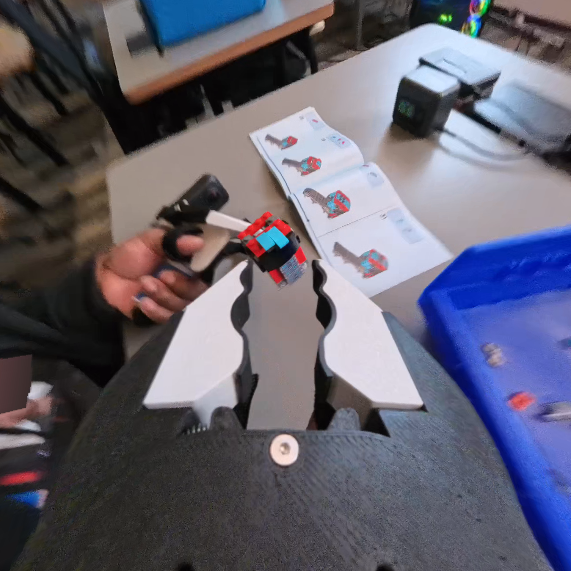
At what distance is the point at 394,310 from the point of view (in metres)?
0.257

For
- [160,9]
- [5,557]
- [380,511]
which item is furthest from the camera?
[160,9]

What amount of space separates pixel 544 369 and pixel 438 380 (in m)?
0.231

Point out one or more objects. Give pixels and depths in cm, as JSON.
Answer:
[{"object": "tabletop", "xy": [386, 92], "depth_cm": 43.3}, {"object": "blue bin", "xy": [506, 324], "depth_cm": 22.9}]

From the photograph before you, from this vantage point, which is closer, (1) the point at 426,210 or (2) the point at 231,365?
(2) the point at 231,365

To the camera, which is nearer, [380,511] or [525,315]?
[380,511]

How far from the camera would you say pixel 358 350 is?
0.079 m

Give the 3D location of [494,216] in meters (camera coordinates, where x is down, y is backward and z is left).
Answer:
(-0.082, -0.285, -0.248)

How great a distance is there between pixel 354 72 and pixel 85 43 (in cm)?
152.3

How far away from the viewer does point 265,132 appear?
17.39 inches

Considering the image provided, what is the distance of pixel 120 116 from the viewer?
109.8cm

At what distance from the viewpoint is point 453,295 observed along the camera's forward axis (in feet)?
0.691

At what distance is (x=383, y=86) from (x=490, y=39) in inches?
98.71

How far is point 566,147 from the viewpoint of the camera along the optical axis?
0.292m

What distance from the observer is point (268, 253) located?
172 millimetres

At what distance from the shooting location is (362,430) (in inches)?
2.69

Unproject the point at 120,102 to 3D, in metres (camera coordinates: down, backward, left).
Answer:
(-0.792, -1.038, 0.714)

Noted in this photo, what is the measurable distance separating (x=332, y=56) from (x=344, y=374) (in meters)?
2.926
